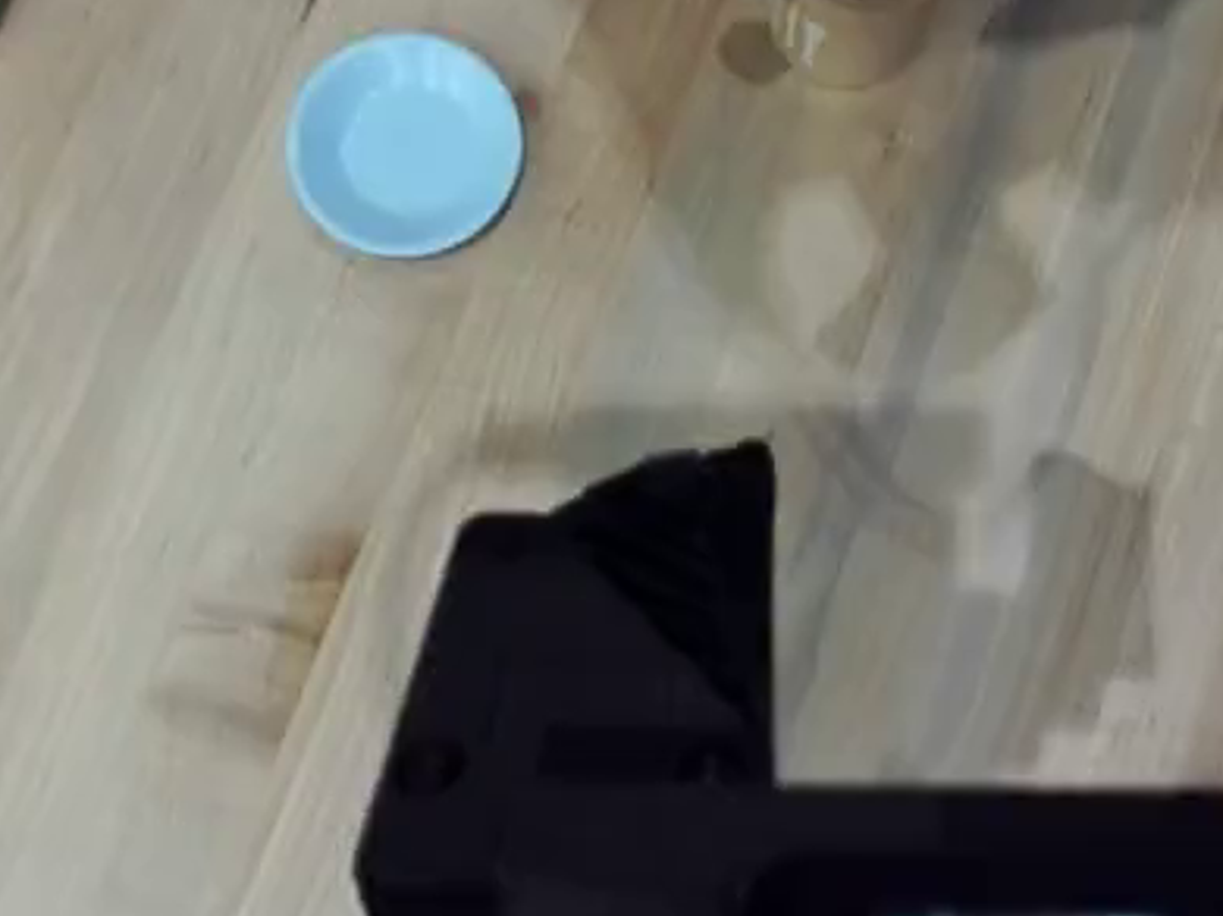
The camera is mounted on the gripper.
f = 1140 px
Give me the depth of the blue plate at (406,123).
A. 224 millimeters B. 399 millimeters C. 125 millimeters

B

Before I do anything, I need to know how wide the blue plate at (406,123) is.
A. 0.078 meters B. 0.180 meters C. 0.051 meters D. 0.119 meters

A

